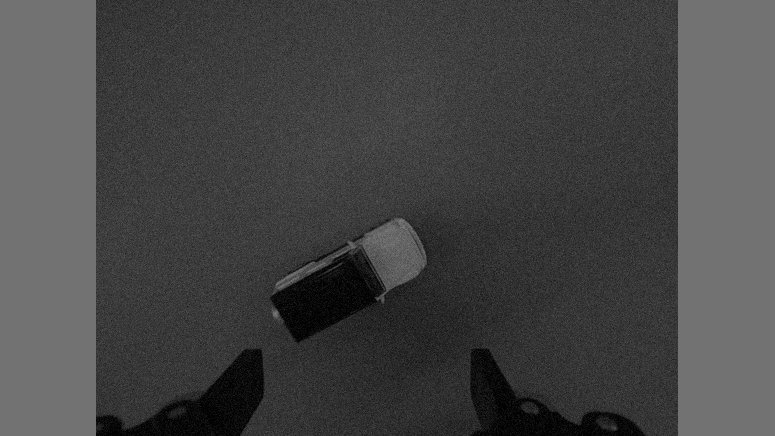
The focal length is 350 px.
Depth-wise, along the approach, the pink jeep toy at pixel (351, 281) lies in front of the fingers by 3.9 inches.
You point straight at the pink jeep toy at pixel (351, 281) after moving 0.7 inches to the left and 0.4 inches up.
